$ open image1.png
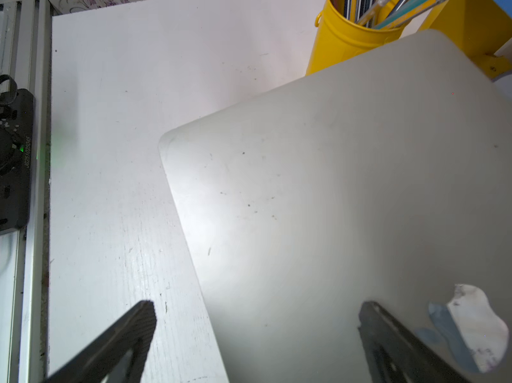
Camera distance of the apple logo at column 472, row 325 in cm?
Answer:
9.6 cm.
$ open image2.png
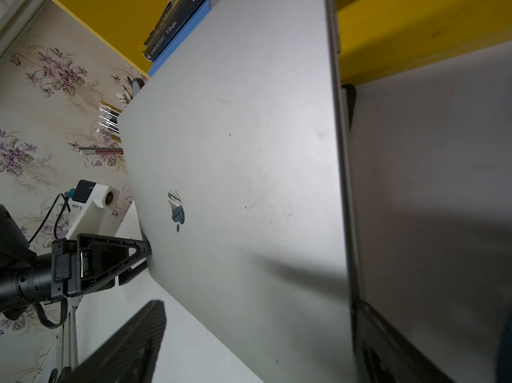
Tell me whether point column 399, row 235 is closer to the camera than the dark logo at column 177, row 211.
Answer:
Yes.
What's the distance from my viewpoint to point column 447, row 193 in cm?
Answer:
13.7 cm.
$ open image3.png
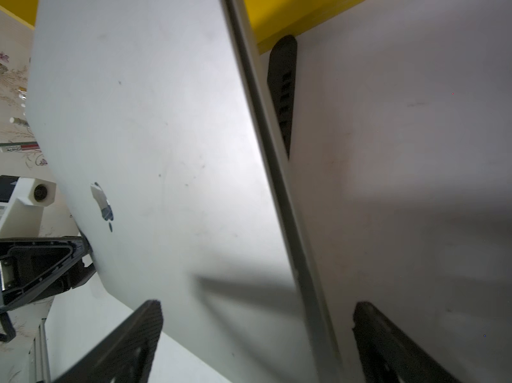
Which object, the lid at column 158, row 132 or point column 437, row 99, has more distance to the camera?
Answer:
Point column 437, row 99.
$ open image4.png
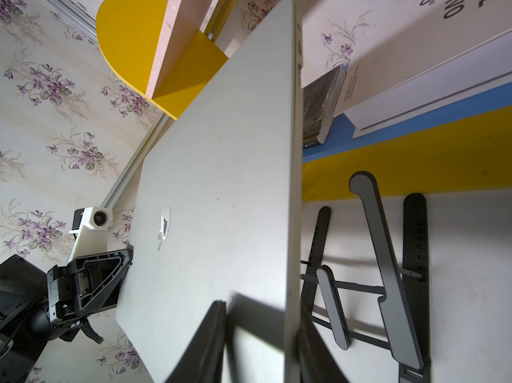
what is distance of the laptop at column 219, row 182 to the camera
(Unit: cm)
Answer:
12.5 cm.
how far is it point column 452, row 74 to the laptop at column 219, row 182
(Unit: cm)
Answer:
23.5 cm.
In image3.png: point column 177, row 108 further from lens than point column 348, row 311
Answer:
No.
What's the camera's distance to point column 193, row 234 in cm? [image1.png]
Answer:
11.2 cm.
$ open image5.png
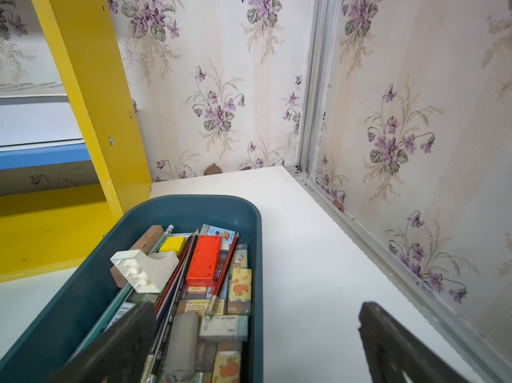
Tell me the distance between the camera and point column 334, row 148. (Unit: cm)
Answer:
48.9 cm.
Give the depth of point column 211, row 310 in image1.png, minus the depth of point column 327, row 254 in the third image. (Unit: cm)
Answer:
-2.5 cm.
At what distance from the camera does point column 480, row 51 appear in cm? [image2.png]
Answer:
15.7 cm.
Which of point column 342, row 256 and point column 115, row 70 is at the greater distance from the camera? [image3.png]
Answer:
Point column 342, row 256.
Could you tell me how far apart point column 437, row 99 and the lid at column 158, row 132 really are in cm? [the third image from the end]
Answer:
13.6 cm.
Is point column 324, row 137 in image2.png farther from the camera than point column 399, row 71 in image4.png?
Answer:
No.
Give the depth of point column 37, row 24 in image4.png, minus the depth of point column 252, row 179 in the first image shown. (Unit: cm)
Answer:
48.1 cm.
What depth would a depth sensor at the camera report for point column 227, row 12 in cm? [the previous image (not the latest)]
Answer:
45.6 cm.
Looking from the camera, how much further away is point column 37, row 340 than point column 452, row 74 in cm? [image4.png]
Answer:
9.0 cm.
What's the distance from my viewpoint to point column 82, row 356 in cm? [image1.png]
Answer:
6.3 cm.
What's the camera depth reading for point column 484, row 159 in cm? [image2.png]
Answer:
13.2 cm.
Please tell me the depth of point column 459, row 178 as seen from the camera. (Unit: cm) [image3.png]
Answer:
9.9 cm.
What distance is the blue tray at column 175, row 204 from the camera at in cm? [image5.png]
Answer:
29.0 cm.
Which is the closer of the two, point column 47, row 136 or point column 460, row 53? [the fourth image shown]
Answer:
Point column 460, row 53.
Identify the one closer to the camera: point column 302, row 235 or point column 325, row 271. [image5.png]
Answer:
Point column 325, row 271.
